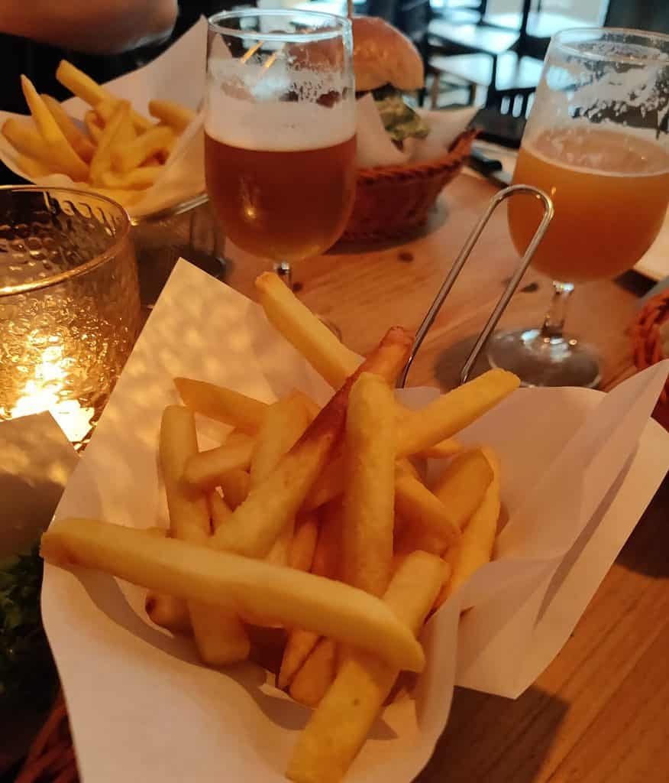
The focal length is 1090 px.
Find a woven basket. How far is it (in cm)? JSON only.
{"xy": [402, 194], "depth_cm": 62.8}
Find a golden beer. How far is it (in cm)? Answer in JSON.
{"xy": [282, 196], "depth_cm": 51.1}
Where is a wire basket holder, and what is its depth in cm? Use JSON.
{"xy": [463, 261], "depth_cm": 45.8}
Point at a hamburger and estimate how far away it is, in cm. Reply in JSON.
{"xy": [389, 76], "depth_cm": 72.3}
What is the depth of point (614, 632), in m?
0.42
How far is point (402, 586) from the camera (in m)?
0.35
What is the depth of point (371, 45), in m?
0.72
